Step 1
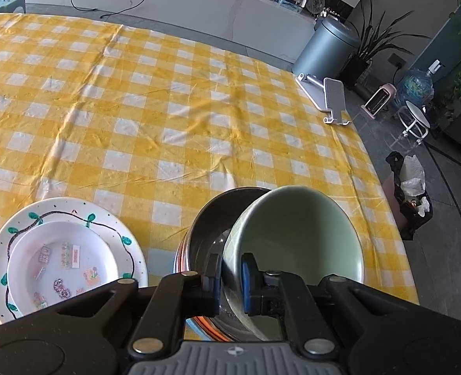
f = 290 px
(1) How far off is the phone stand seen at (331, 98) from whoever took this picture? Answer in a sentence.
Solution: By my estimate, the phone stand seen at (331, 98) is 52.6 centimeters from the camera.
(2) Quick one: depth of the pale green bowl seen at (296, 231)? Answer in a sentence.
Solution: The pale green bowl seen at (296, 231) has a depth from the camera of 18.3 centimeters.
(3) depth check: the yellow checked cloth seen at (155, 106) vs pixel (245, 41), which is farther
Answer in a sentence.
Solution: In terms of distance to the camera, between the yellow checked cloth seen at (155, 106) and pixel (245, 41) the larger belongs to pixel (245, 41).
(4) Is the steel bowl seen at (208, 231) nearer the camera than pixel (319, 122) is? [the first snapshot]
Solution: Yes.
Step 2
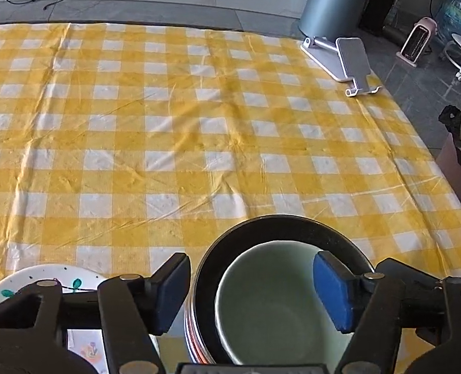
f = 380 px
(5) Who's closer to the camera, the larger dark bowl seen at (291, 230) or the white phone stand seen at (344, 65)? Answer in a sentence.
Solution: Out of the larger dark bowl seen at (291, 230) and the white phone stand seen at (344, 65), closest to the camera is the larger dark bowl.
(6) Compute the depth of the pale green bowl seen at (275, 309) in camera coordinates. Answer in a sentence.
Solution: The distance between the lens and the pale green bowl seen at (275, 309) is 22.7 centimeters.
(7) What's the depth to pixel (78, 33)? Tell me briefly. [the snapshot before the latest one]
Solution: The camera is separated from pixel (78, 33) by 41.0 centimeters.
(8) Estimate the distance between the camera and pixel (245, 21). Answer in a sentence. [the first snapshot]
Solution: Relative to the camera, pixel (245, 21) sits at a depth of 137.0 centimeters.
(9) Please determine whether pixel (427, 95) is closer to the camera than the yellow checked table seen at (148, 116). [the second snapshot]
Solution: No.
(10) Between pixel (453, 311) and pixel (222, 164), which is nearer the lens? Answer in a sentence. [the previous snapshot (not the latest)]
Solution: When pixel (222, 164) and pixel (453, 311) are compared by distance to the camera, the closer is pixel (222, 164).
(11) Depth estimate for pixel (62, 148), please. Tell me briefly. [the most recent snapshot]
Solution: The camera is separated from pixel (62, 148) by 35.4 centimeters.
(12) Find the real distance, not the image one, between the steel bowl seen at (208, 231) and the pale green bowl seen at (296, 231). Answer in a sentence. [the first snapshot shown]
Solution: The straight-line distance between the steel bowl seen at (208, 231) and the pale green bowl seen at (296, 231) is 5.9 centimeters.
